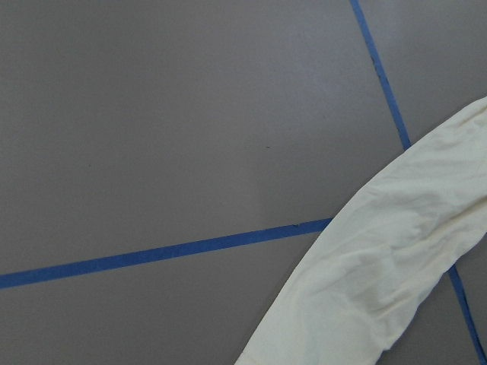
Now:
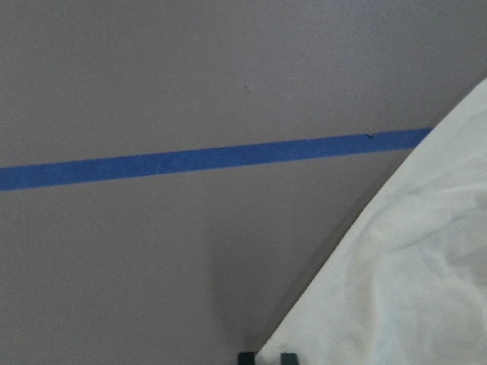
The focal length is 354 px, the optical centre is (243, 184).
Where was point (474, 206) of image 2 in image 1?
[361, 264]
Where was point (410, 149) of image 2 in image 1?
[321, 231]
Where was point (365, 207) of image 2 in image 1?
[295, 269]
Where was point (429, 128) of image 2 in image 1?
[331, 217]
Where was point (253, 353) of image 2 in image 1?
[233, 364]
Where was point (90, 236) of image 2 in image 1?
[134, 299]
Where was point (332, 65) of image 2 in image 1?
[269, 185]
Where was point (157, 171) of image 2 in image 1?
[170, 257]
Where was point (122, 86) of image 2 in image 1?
[149, 209]
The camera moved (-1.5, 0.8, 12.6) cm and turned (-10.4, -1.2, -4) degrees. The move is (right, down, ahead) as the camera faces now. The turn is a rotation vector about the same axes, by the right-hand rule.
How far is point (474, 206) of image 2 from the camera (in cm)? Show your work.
Same point in image 1: (361, 264)
Lens distortion: small
With the camera's turn undone = (361, 264) rotated by (10.4, 1.2, 4) degrees = (363, 207)
Disparity in x = 363 - 474 = -111 px
Pixels from centre = 363 - 243 = 120 px
Depth = (focal length * move right - pixels from centre * move ahead) / disparity = (354 * (-1.5) - 120 * 12.6) / (-111) = (-531 - 1512) / (-111) = -2043 / (-111) = 18.4 cm
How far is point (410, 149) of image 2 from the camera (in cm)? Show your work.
Same point in image 1: (321, 231)
Lens distortion: small
With the camera's turn undone = (321, 231) rotated by (10.4, 1.2, 4) degrees = (327, 172)
Disparity in x = 327 - 410 = -83 px
Pixels from centre = 327 - 243 = 84 px
Depth = (focal length * move right - pixels from centre * move ahead) / disparity = (354 * (-1.5) - 84 * 12.6) / (-83) = (-531 - 1058.4) / (-83) = -1589.4 / (-83) = 19.1 cm
